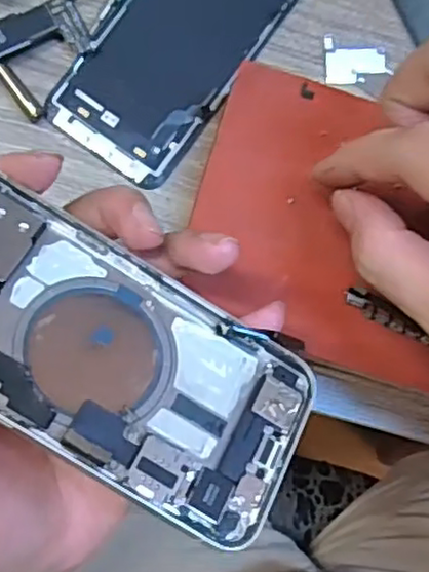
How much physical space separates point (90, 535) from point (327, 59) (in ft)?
0.812

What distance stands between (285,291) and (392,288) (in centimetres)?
6.4

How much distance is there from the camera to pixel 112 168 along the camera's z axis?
1.088 feet

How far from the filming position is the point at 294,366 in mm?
249

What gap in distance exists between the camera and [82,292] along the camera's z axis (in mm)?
237

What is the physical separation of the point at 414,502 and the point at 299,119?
34.4 cm

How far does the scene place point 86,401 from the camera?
221 millimetres

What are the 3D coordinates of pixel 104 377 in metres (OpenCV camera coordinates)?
(-0.036, 0.030, 0.227)

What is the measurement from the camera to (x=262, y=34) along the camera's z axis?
34.6 cm

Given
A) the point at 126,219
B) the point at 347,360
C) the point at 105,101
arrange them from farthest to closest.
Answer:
the point at 105,101, the point at 347,360, the point at 126,219

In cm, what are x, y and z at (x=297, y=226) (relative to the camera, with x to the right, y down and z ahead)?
(3.5, -2.5, 29.9)

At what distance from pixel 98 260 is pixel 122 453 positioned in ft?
0.221

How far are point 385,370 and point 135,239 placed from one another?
0.126 m

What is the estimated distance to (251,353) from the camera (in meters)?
0.249

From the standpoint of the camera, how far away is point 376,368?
29.5 cm

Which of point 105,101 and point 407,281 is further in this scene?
point 105,101

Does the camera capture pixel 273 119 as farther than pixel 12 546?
Yes

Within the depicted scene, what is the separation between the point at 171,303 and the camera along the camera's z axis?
0.245m

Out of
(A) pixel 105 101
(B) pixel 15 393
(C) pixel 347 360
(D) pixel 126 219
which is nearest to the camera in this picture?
(B) pixel 15 393

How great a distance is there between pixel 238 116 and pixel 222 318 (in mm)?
103

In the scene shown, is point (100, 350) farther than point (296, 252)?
No

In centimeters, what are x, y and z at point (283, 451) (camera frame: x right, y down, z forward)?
(2.3, 5.5, 23.4)

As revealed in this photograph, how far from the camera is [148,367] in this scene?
0.768 feet
